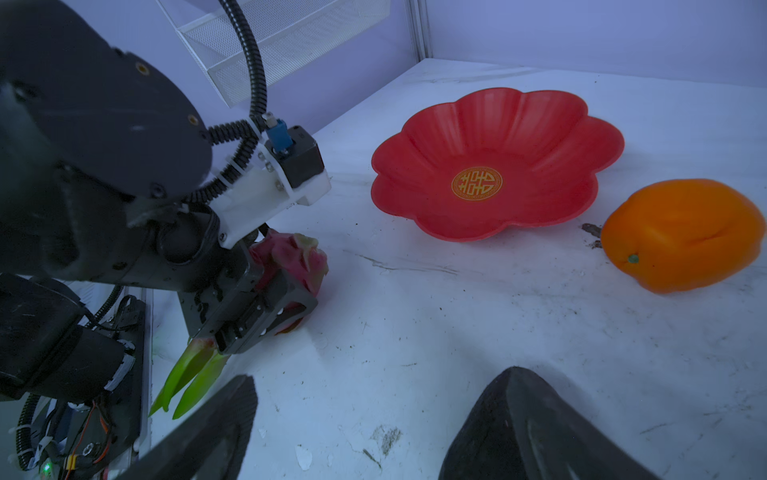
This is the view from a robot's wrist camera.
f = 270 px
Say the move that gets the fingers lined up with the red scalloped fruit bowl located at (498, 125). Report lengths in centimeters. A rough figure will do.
Right: 17 cm, up: 4 cm

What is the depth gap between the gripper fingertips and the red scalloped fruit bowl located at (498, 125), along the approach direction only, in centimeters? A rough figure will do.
~33 cm

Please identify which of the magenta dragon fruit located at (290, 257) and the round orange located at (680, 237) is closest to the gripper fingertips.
The magenta dragon fruit

